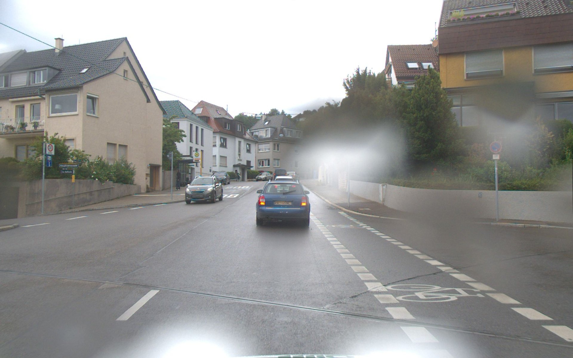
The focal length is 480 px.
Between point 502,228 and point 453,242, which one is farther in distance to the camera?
point 502,228

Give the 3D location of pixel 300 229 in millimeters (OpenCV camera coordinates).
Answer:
(296, 1562, 14721)

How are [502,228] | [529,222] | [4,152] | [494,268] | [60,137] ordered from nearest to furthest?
1. [494,268]
2. [502,228]
3. [529,222]
4. [60,137]
5. [4,152]

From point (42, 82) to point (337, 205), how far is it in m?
28.6

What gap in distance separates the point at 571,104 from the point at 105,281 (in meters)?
27.8

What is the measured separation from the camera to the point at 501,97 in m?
25.4

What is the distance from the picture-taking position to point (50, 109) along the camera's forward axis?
33.4 metres

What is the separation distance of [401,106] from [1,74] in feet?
107

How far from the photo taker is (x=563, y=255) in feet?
32.6

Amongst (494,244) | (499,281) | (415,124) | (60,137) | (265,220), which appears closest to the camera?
(499,281)

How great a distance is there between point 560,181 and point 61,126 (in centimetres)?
3010

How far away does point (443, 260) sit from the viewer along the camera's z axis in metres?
9.34

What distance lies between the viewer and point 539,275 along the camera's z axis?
7829 mm

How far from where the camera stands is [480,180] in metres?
21.0

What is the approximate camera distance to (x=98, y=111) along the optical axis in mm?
33781

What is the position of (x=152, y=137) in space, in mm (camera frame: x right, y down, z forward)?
(-12250, -3257, 42475)

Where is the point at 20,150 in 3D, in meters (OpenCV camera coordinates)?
(-20.66, -1.84, 36.76)

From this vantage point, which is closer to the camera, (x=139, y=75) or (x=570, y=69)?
(x=570, y=69)

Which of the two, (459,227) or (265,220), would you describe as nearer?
(265,220)

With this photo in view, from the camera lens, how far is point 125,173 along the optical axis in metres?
33.6

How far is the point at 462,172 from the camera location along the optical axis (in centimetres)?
2193

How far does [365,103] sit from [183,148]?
35.8 meters

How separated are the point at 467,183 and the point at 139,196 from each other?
79.0 feet
